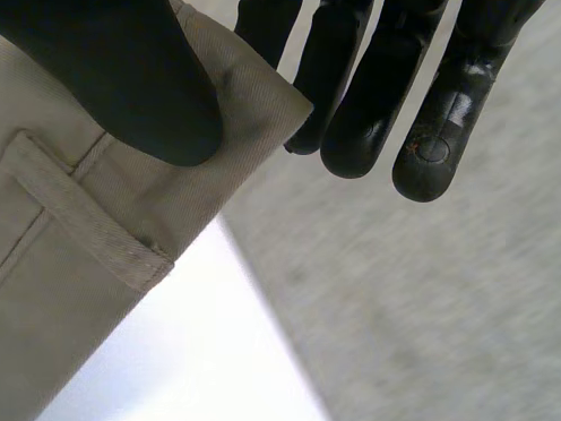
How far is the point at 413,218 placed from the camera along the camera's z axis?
654 millimetres

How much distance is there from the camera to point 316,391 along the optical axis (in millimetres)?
716

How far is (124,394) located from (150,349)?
0.188ft

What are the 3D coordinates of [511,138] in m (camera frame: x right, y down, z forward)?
(0.317, -0.099, 0.600)

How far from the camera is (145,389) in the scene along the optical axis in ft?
1.630

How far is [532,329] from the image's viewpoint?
60.0 cm

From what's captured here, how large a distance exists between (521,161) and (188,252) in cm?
49.7

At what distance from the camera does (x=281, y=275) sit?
73.5cm

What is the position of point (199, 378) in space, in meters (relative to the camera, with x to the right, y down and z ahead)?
(-0.100, 0.207, 0.562)

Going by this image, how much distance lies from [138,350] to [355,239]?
346mm

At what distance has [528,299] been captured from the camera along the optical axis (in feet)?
1.969

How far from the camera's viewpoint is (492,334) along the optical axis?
61.9 cm

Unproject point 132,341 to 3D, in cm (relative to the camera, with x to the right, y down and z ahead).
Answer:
(-16.7, 14.7, 51.2)

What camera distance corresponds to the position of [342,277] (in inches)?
27.44

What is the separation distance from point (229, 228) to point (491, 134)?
1.427 feet

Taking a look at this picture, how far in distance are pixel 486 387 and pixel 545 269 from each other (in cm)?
18.3

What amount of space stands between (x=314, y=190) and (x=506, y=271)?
0.972ft

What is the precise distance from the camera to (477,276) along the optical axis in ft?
2.044
